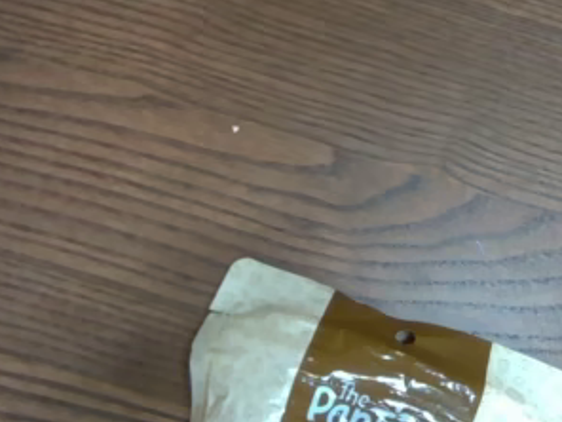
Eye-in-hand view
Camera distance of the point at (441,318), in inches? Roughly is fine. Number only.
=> 10
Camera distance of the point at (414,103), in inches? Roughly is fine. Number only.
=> 11
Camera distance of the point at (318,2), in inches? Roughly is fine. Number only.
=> 12
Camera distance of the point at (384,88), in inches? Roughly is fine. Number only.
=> 11
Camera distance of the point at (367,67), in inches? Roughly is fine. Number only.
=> 11
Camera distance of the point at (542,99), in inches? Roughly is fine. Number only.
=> 11
